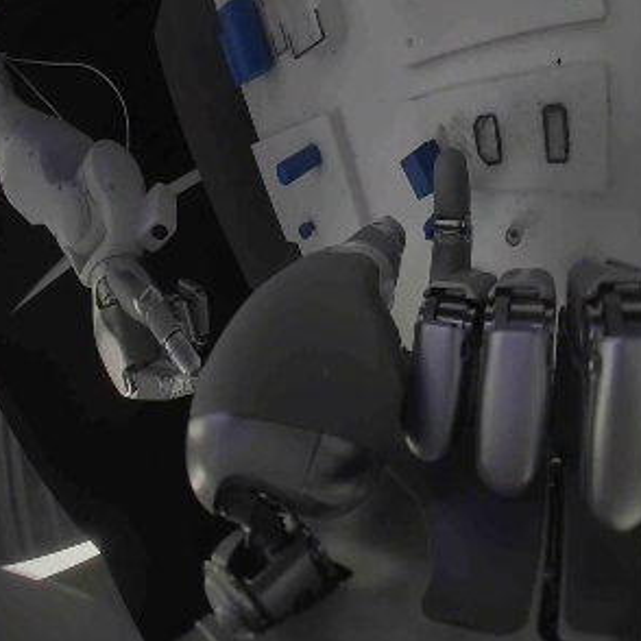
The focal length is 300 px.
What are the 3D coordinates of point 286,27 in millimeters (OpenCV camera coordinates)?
(-34, -165, 172)

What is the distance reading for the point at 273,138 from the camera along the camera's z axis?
10.39 inches

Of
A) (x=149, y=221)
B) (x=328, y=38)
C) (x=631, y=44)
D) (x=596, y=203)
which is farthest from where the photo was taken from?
(x=149, y=221)

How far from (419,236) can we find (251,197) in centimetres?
30.1

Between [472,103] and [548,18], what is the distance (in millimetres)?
52

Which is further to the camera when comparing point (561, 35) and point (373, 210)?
point (373, 210)

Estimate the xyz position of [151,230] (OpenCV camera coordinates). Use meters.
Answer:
(-0.176, -0.064, 0.280)

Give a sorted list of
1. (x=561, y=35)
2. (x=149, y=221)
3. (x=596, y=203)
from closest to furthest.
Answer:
(x=561, y=35), (x=596, y=203), (x=149, y=221)

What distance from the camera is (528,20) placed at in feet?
0.239

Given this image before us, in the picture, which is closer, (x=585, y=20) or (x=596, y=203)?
(x=585, y=20)

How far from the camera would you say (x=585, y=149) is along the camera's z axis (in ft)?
0.272

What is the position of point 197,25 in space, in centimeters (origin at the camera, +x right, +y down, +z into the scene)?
(-19.3, -30.5, 31.3)

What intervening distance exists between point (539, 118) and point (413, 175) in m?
0.068

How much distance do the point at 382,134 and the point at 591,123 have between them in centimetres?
13.2

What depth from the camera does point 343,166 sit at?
0.694 feet

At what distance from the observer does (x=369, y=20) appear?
13.8cm

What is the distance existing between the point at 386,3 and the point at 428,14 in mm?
28

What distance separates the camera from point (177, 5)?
1.079 feet

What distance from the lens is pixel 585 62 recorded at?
0.068m

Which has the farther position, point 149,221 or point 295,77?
point 149,221

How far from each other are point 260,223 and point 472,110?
37.4 centimetres

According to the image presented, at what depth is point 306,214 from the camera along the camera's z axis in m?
0.288

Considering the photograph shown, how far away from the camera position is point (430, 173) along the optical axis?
0.451 feet
